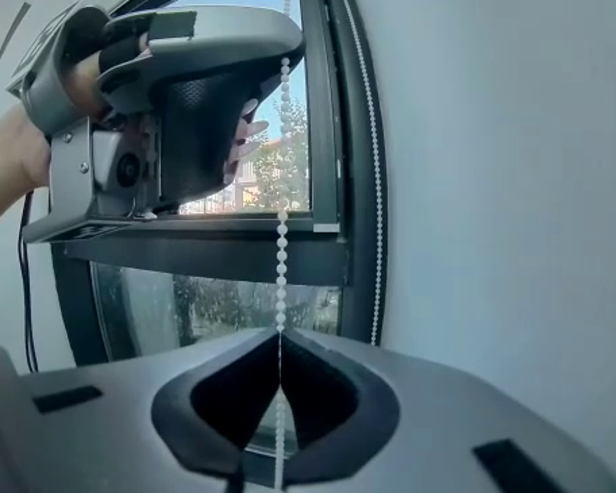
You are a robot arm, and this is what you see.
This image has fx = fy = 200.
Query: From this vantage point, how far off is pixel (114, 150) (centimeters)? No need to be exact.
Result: Roughly 6 cm from the viewpoint.
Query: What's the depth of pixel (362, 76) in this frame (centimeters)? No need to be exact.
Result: 19 cm or so.
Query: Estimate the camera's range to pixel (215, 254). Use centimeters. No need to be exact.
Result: Maybe 28 cm.
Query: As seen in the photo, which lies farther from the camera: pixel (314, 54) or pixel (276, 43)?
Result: Pixel (314, 54) is more distant.
